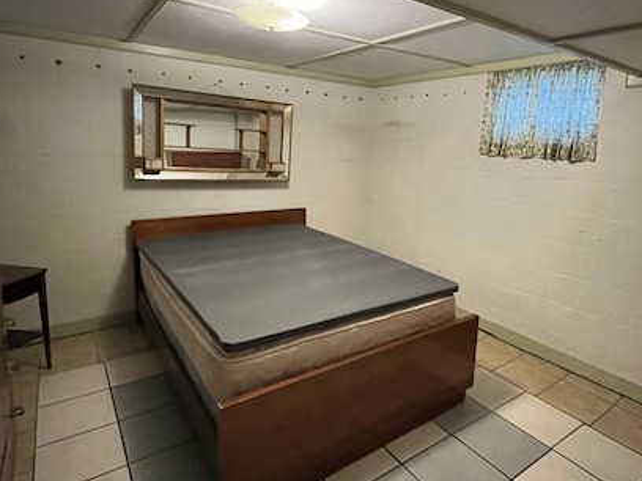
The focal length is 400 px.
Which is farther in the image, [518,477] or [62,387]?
[62,387]

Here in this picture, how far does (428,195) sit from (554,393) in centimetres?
187

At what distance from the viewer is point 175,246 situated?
309 cm

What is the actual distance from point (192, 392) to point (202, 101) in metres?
2.31

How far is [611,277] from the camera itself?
240 centimetres

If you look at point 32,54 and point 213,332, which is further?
point 32,54

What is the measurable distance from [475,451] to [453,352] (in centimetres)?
47

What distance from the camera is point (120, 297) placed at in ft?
11.0

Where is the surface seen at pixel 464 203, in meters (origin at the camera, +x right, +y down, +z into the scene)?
(1.25, -0.33, 3.29)

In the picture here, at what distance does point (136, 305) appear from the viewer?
11.1ft

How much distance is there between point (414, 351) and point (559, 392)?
121 centimetres

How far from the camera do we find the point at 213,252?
9.58 feet

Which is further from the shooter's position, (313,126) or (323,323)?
(313,126)

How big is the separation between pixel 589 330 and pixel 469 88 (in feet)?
6.62

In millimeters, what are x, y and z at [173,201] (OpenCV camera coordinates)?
(-1208, -349, 3423)

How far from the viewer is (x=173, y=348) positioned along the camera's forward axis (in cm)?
226

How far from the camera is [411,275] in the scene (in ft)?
8.03

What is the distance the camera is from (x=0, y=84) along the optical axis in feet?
8.73

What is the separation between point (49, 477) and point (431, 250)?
9.86 ft

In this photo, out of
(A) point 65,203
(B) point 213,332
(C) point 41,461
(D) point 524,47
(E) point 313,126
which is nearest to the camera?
(B) point 213,332

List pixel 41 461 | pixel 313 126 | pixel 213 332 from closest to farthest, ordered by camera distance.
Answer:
1. pixel 213 332
2. pixel 41 461
3. pixel 313 126

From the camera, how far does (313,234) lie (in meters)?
3.53

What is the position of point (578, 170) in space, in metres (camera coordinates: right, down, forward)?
(1.73, -0.48, 2.48)
